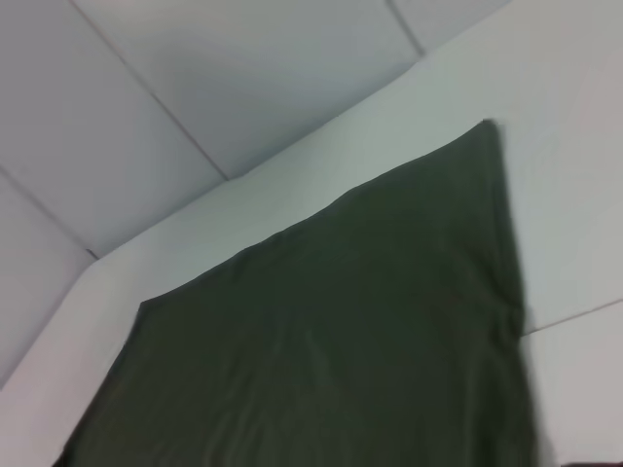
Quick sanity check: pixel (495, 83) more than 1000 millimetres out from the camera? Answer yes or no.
no

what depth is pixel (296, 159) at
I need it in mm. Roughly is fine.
Looks like 900 millimetres.

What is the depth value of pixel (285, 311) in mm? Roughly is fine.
It's about 562 millimetres away.

